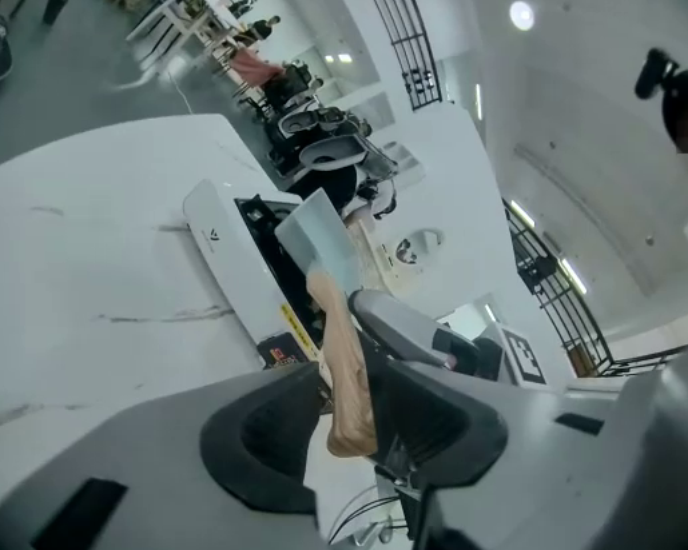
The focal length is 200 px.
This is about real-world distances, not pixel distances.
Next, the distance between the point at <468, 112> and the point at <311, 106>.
about 9.3 ft
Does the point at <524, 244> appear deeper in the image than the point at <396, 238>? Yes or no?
yes
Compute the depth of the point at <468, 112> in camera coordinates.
about 8.9 ft
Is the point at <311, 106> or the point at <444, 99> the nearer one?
the point at <311, 106>
